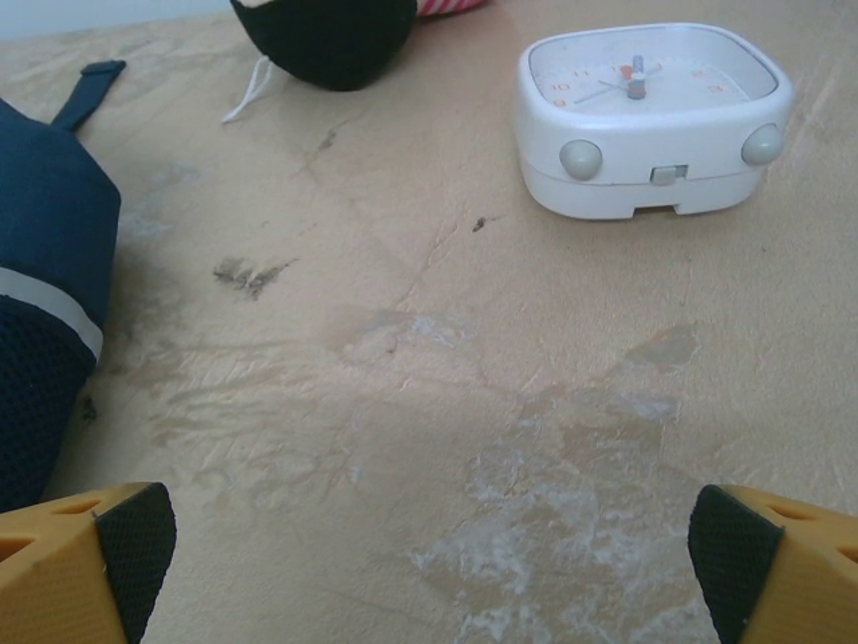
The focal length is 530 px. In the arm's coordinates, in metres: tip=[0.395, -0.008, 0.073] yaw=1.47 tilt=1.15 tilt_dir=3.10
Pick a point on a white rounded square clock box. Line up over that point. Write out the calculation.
White rounded square clock box: pixel (650, 121)
Going straight down, the gripper lands at: (461, 593)
Offset right in the picture ≈ 0.070 m
Offset up in the picture ≈ 0.126 m
Picture right, in the arm's axes = (cos(yaw), sin(yaw)) = (cos(1.47), sin(1.47)) = (0.101, 0.995)
Picture up, in the arm's axes = (-sin(yaw), cos(yaw)) = (-0.995, 0.101)
Move = offset right * picture right + offset up * picture up = 0.070 * (0.101, 0.995) + 0.126 * (-0.995, 0.101) = (-0.118, 0.082) m
Goal = tip + move = (0.395, -0.008) + (-0.118, 0.082) = (0.277, 0.074) m
Distance to move = sqrt((-0.118)^2 + 0.082^2) = 0.144 m
Lined up to begin with (within 0.02 m)? 0.144 >= 0.02, so no
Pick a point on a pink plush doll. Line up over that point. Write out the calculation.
Pink plush doll: pixel (329, 34)
Going straight down, the gripper lands at: (461, 593)
Offset right in the picture ≈ -0.052 m
Offset up in the picture ≈ 0.233 m
Picture right, in the arm's axes = (cos(yaw), sin(yaw)) = (cos(1.47), sin(1.47)) = (0.101, 0.995)
Picture up, in the arm's axes = (-sin(yaw), cos(yaw)) = (-0.995, 0.101)
Move = offset right * picture right + offset up * picture up = -0.052 * (0.101, 0.995) + 0.233 * (-0.995, 0.101) = (-0.237, -0.028) m
Goal = tip + move = (0.395, -0.008) + (-0.237, -0.028) = (0.158, -0.036) m
Distance to move = sqrt((-0.237)^2 + (-0.028)^2) = 0.239 m
Lined up to begin with (within 0.02 m)? 0.239 >= 0.02, so no
